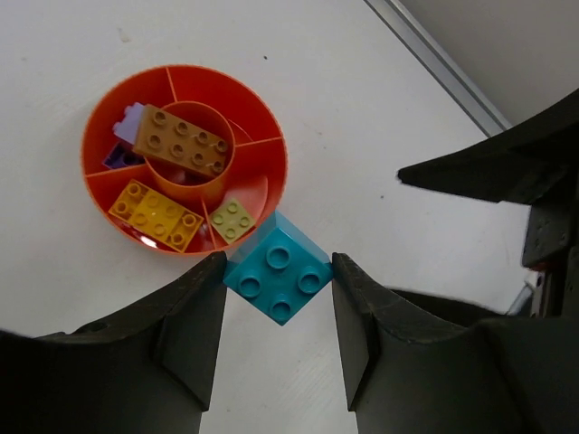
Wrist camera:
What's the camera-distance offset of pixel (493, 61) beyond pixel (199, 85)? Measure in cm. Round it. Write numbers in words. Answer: eighteen centimetres
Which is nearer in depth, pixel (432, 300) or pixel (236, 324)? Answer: pixel (432, 300)
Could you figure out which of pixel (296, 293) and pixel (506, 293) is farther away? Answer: pixel (506, 293)
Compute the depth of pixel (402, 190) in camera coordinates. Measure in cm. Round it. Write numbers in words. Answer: forty-one centimetres
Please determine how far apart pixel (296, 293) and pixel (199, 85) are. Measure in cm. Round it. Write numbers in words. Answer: twenty-two centimetres
